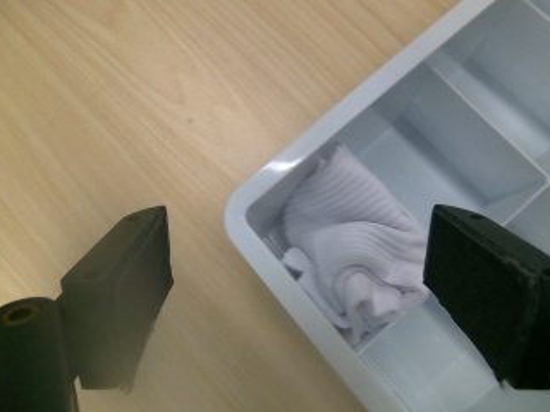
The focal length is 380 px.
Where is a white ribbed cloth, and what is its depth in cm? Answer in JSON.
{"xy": [356, 239], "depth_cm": 15.9}
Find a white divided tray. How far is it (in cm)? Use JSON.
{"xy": [483, 124], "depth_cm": 17.5}
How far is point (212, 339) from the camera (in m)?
0.219
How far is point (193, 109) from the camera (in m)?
0.245
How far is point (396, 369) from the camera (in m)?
0.207
